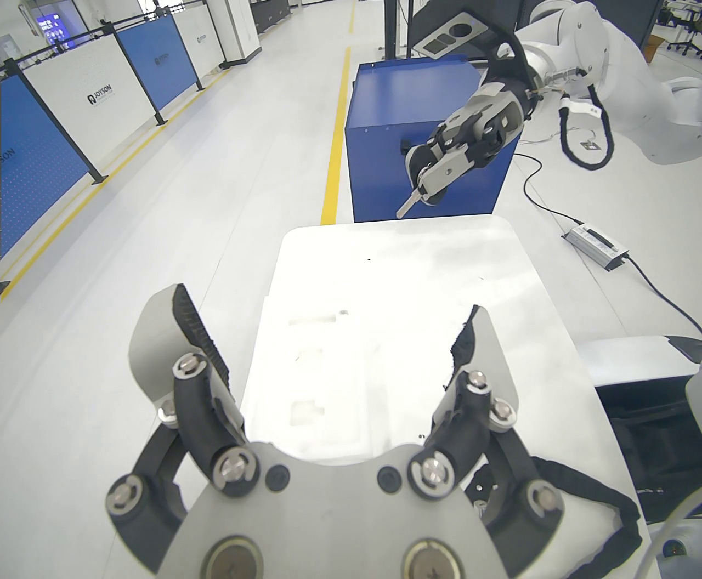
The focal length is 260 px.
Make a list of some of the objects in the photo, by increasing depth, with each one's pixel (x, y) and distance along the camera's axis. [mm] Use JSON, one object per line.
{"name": "blue metal cabinet", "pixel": [393, 102], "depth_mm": 701}
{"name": "silver power adapter", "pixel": [605, 251], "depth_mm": 1214}
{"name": "white partition panel", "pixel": [91, 88], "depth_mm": 2483}
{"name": "blue partition panel", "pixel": [156, 49], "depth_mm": 3273}
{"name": "white partition panel", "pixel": [194, 25], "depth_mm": 3937}

